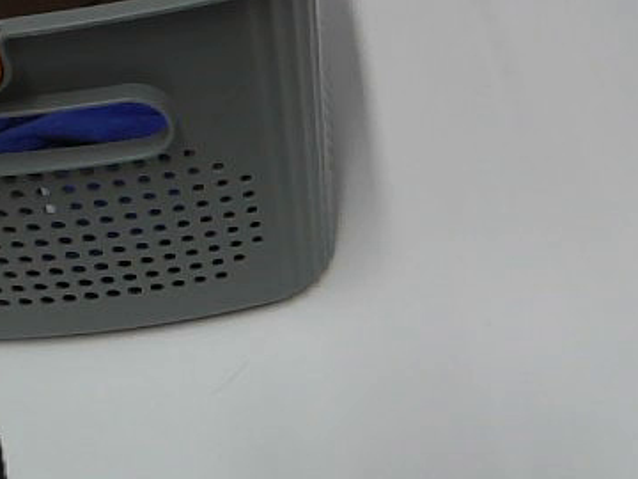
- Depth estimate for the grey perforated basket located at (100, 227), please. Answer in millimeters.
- Somewhere near 389 mm.
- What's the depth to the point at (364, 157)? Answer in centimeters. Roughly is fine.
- 53 cm.
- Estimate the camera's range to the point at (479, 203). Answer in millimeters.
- I'd say 500 mm.
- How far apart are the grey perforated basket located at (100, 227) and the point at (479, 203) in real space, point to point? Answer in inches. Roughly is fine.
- Roughly 9 in in a straight line.
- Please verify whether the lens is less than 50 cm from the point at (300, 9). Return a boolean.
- true
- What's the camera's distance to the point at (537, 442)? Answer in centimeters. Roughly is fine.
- Around 40 cm.
